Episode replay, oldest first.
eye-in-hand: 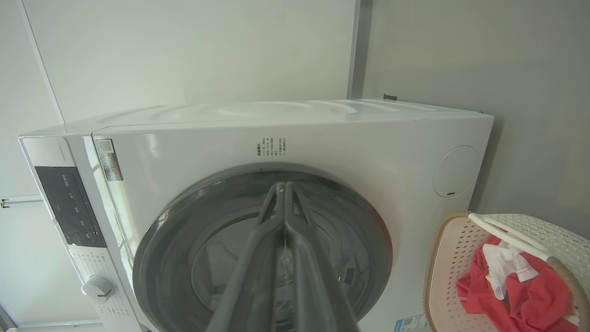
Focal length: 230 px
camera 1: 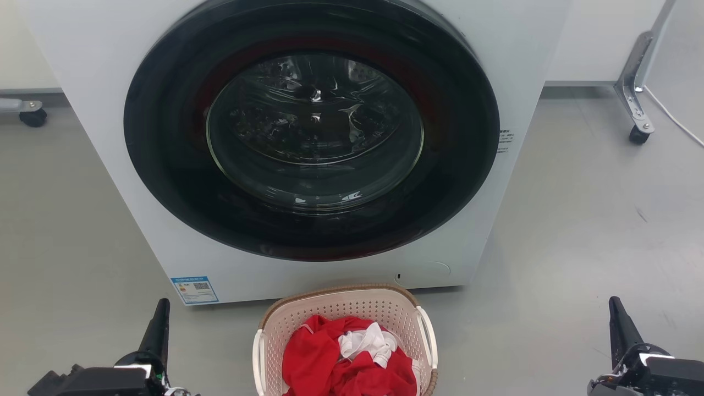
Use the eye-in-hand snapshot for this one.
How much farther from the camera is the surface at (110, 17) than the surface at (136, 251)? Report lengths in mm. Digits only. 351
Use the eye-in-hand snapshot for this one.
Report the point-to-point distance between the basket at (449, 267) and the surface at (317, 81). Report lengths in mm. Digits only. 811
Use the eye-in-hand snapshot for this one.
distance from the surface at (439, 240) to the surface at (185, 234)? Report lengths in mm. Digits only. 485
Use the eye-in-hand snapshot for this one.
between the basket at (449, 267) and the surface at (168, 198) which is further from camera basket at (449, 267)
